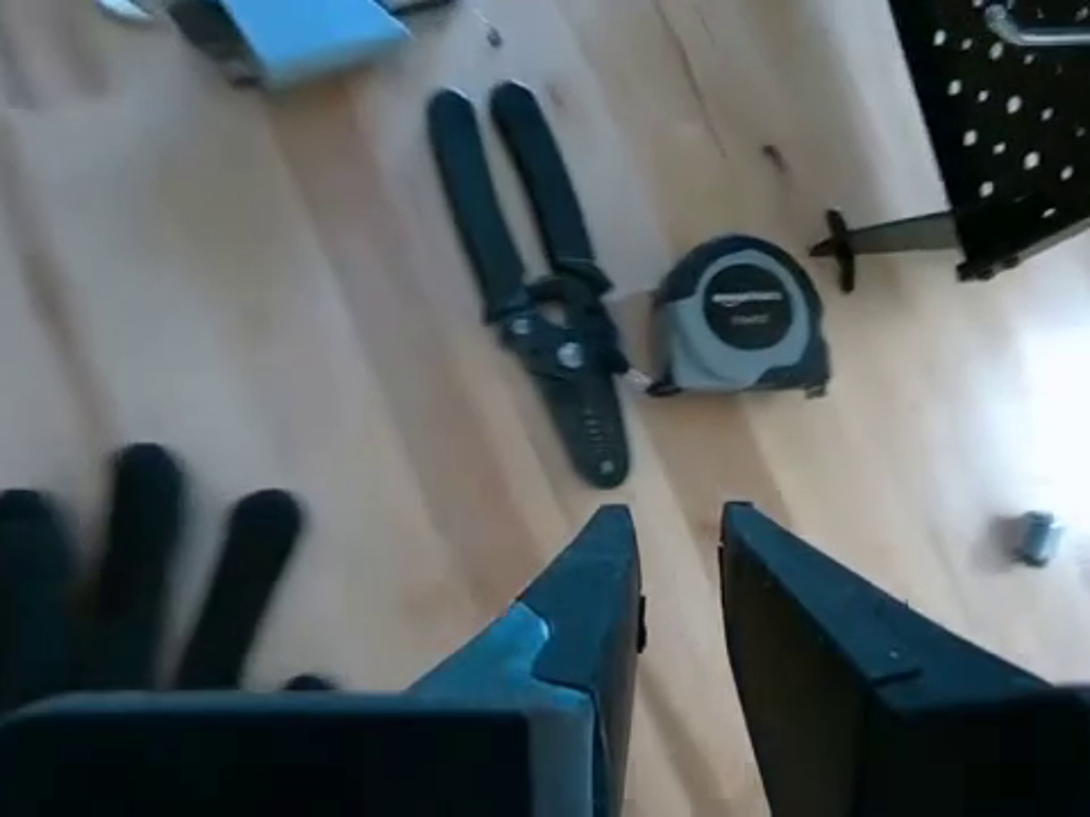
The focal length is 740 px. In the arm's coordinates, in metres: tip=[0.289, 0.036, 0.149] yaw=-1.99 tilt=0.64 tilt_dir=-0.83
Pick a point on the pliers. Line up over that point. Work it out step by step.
Pliers: at (571, 359)
Going straight down, the gripper lands at: (513, 557)
Error right in the image: about 0.018 m
Error up in the image: about 0.072 m
Image right, in the arm's axes = (cos(yaw), sin(yaw)) = (cos(-1.99), sin(-1.99)) = (-0.407, -0.913)
Image up, in the arm's axes = (-sin(yaw), cos(yaw)) = (0.913, -0.407)
Move = error right * image right + error up * image up = 0.018 * (-0.407, -0.913) + 0.072 * (0.913, -0.407) = (0.058, -0.046) m
Goal = tip + move = (0.289, 0.036) + (0.058, -0.046) = (0.347, -0.010) m
Length of the move = sqrt(0.058^2 + (-0.046)^2) = 0.074 m
Lined up before moving (within 0.02 m)? 0.074 >= 0.02, so no
